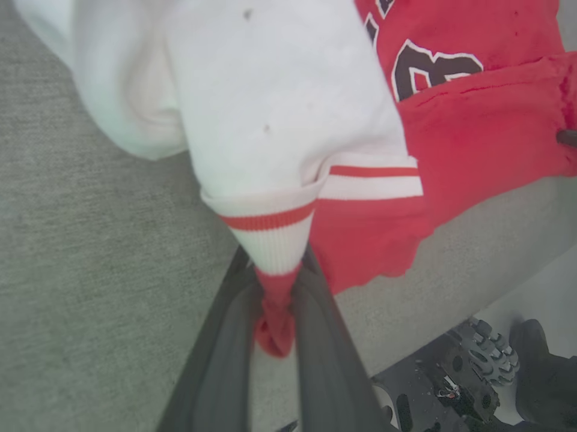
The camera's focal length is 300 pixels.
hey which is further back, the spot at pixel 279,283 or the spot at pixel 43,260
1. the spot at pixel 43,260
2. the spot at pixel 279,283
1
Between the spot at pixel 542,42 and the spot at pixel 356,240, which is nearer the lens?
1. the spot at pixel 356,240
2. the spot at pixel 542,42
1
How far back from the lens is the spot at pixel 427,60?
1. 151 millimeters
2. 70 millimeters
1
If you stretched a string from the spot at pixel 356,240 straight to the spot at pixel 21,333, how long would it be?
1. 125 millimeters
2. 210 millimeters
1
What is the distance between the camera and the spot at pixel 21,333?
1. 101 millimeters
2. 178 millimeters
1
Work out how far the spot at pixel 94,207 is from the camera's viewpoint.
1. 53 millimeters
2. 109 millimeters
2
